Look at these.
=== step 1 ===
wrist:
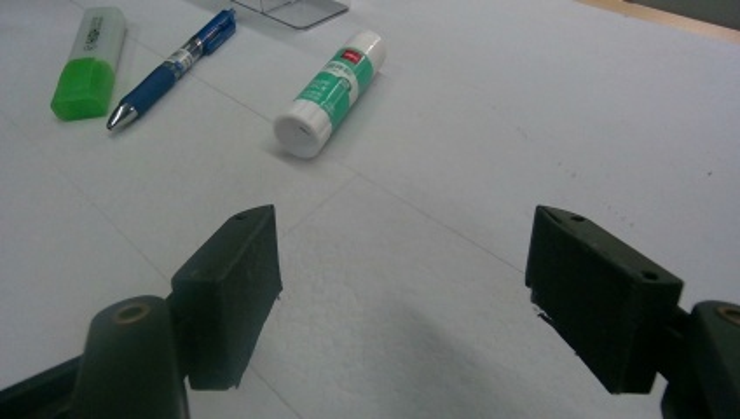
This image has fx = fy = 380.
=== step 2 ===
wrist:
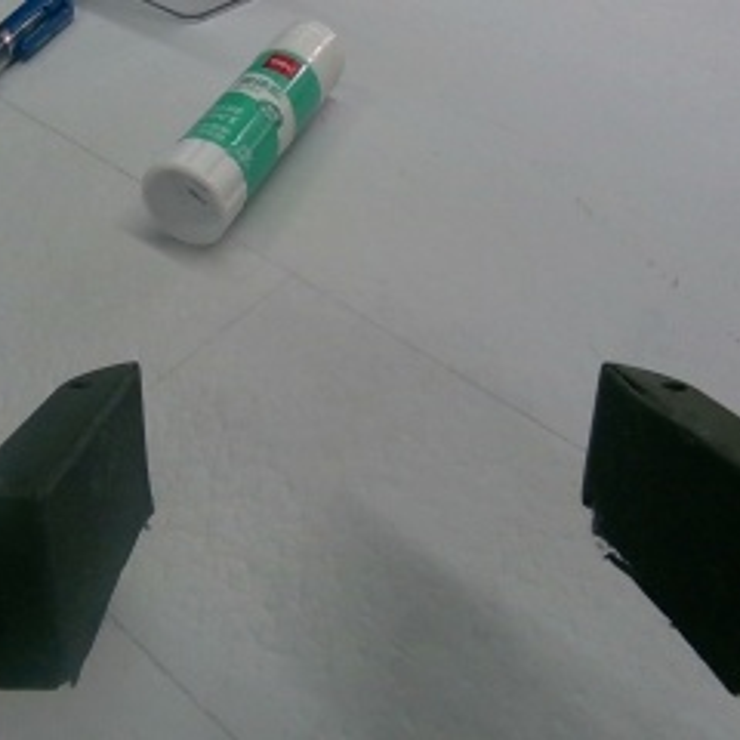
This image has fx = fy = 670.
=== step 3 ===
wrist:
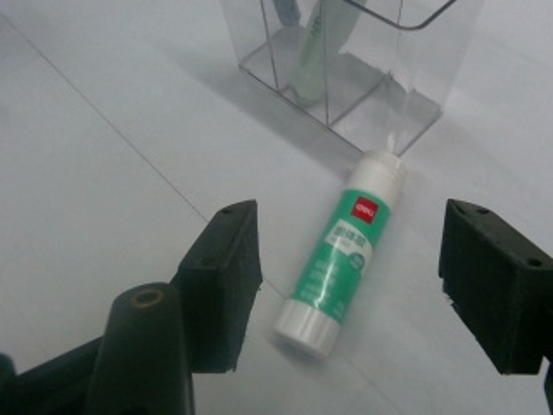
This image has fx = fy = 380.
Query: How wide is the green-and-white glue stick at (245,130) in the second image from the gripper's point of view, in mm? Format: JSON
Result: {"result_mm": 24}
